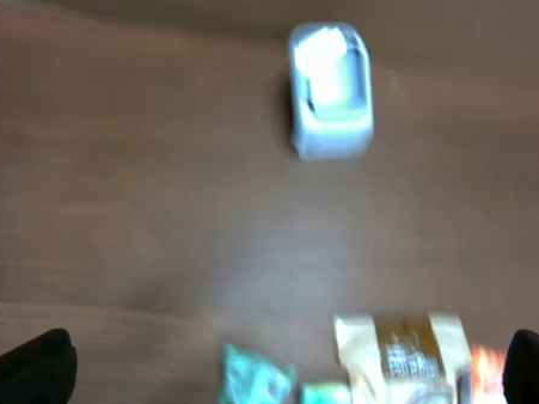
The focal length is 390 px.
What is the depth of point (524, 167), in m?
0.552
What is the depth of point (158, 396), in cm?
40.8
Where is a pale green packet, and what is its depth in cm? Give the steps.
Pixel: (258, 384)
Edges: (223, 387), (284, 399)
Span in pixels = √((284 − 223)² + (399 − 387)²) = 62 px
Physical span ≈ 6.8 cm
Distance from the camera = focal length × physical span / span in pixels = 390 × 6.8 / 62 = 42.8 cm
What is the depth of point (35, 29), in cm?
50.8
